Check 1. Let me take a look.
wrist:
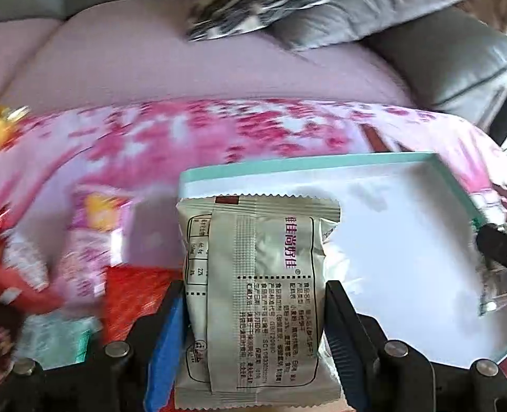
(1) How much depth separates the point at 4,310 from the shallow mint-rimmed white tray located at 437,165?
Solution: 15.1 centimetres
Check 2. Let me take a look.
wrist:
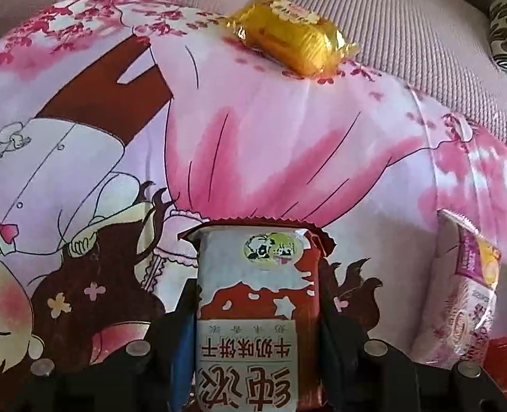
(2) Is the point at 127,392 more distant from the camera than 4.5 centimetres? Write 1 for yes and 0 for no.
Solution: 1
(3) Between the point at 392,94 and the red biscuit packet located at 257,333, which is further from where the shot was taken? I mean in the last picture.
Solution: the point at 392,94
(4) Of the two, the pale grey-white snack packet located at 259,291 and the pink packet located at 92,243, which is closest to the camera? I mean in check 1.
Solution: the pale grey-white snack packet
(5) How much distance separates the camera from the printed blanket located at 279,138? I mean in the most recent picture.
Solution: 21.2 centimetres
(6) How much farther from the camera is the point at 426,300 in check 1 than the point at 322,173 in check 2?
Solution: 3.5 centimetres
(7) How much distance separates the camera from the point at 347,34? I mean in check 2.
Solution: 31.5 centimetres
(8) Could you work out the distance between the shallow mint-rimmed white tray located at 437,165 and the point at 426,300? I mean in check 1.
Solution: 17.3 centimetres
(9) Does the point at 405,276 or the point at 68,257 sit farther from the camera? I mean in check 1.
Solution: the point at 405,276
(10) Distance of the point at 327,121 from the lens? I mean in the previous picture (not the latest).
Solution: 38.2 centimetres
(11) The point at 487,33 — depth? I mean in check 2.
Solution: 39.3 centimetres
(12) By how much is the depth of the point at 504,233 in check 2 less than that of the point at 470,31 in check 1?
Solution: 24.9 centimetres
